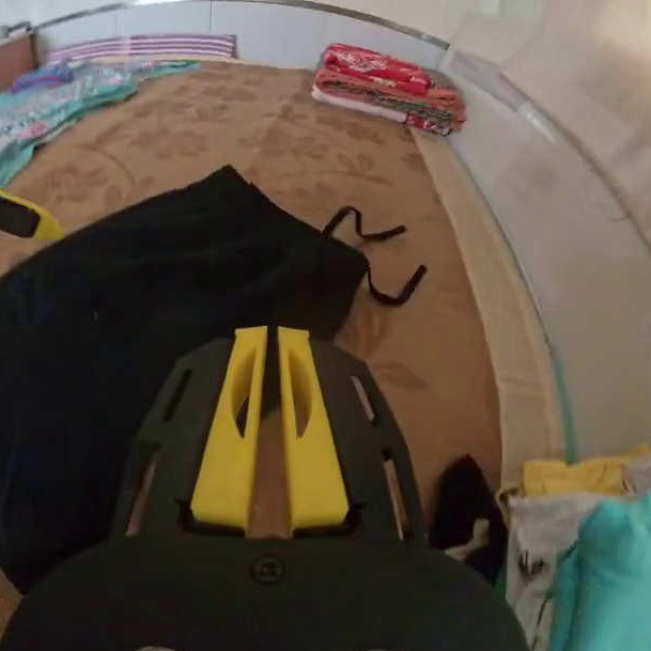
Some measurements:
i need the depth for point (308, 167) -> 61.0 centimeters.
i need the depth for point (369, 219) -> 54.3 centimeters.
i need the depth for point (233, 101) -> 81.1 centimeters.
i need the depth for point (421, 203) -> 63.5 centimeters.
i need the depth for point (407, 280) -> 47.3 centimeters.
